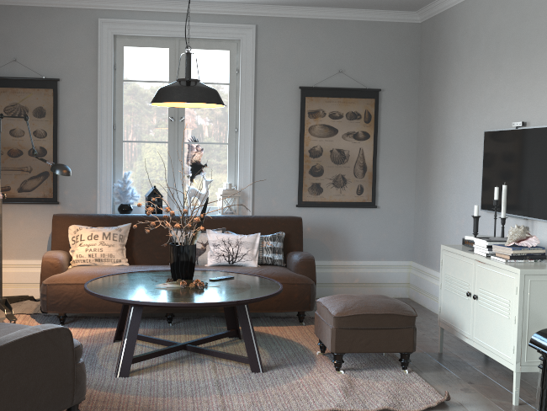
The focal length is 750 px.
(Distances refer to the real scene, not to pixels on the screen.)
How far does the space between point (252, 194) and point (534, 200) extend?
2.84 meters

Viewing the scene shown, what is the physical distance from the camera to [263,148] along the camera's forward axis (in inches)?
278

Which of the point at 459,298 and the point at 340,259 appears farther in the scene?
the point at 340,259

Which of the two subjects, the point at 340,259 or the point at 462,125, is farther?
the point at 340,259

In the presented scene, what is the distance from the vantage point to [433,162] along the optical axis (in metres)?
6.82

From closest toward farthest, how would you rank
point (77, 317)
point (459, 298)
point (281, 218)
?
1. point (459, 298)
2. point (77, 317)
3. point (281, 218)

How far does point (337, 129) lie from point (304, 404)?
11.8ft

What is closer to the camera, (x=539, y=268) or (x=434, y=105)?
(x=539, y=268)

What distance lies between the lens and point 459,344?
18.1 feet

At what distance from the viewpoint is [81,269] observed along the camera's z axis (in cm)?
573

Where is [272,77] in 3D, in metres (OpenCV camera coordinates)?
(-0.01, -1.20, 7.02)

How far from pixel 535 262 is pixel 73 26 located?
14.8ft

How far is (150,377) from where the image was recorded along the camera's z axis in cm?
443

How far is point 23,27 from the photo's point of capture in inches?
262

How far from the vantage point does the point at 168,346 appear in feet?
16.4

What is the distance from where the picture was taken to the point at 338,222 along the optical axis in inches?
284

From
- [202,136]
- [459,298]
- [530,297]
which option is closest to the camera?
[530,297]

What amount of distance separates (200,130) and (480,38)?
2.62 metres

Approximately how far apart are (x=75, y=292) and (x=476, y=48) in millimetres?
3639

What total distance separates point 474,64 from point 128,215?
3.10 meters

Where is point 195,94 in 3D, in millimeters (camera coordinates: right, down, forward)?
(-485, -689, 4635)

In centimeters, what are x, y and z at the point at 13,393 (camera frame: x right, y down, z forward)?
(-111, 80, 316)

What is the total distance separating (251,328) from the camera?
4.63 meters
